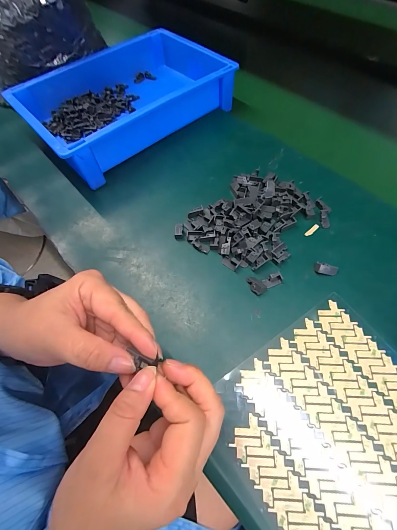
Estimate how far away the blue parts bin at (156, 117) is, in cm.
43.0
